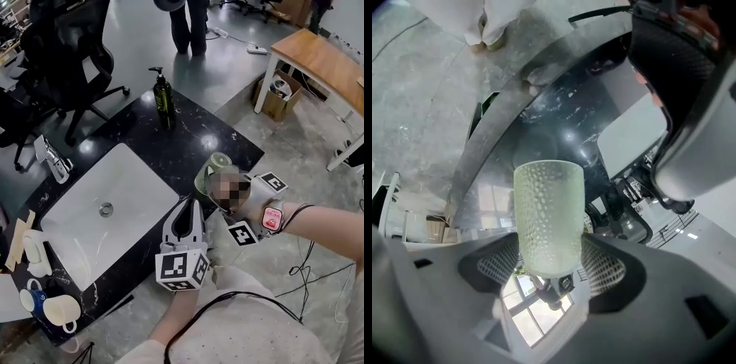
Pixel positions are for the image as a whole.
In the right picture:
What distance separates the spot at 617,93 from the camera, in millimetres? about 95 millimetres
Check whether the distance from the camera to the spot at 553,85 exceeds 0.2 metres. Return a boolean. false
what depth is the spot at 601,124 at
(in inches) about 5.0 inches
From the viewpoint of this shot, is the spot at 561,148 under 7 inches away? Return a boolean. true
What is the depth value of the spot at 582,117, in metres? about 0.114 metres
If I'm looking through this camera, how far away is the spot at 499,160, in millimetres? about 128 millimetres
